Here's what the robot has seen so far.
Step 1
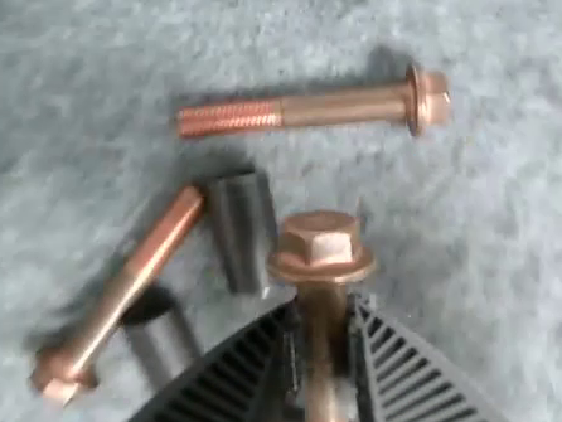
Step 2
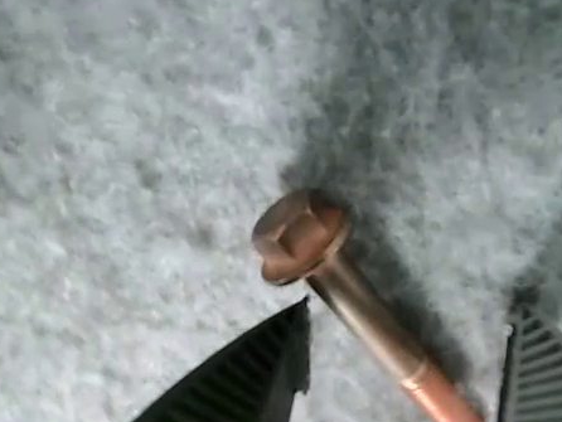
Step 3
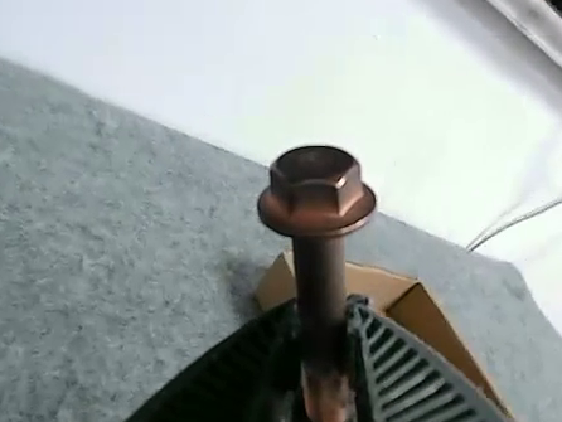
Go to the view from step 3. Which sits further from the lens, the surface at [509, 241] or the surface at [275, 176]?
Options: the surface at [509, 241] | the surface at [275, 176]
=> the surface at [509, 241]
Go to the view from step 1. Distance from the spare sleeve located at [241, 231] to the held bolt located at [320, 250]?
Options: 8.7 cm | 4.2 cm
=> 4.2 cm
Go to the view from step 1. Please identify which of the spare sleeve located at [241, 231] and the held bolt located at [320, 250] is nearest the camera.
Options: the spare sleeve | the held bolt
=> the held bolt
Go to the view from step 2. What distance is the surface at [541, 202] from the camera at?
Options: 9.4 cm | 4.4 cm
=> 9.4 cm
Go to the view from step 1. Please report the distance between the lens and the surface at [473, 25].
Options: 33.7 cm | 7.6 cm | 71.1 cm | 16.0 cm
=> 16.0 cm
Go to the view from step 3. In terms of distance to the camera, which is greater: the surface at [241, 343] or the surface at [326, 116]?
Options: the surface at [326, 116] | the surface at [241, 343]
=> the surface at [326, 116]
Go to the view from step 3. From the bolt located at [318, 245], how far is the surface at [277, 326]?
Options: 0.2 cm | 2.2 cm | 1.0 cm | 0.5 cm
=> 2.2 cm
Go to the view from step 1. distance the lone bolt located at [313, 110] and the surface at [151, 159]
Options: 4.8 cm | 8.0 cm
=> 4.8 cm
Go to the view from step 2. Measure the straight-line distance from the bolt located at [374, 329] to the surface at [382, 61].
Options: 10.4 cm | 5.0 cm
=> 5.0 cm
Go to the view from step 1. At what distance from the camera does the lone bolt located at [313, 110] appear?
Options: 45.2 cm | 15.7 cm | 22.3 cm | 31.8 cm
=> 15.7 cm
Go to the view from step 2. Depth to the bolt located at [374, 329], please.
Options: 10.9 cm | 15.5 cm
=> 10.9 cm
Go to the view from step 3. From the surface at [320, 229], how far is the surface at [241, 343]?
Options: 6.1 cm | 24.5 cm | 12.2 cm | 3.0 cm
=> 3.0 cm
